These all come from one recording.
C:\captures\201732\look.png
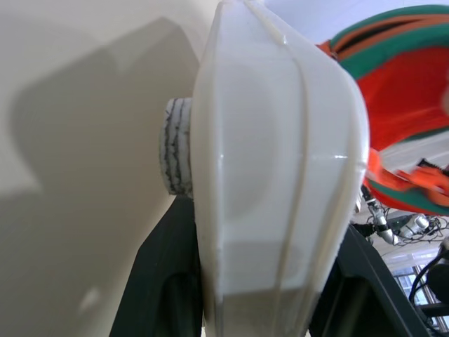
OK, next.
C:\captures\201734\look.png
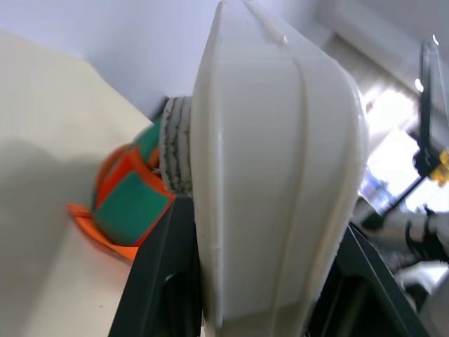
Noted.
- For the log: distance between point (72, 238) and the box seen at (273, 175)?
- Close to 235 mm.
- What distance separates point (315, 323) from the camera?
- Its depth is about 63 mm.
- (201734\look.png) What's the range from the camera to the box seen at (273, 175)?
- 55 mm.
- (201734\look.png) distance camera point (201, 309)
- It's 64 mm away.
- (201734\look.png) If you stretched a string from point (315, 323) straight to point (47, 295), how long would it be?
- I'd say 198 mm.
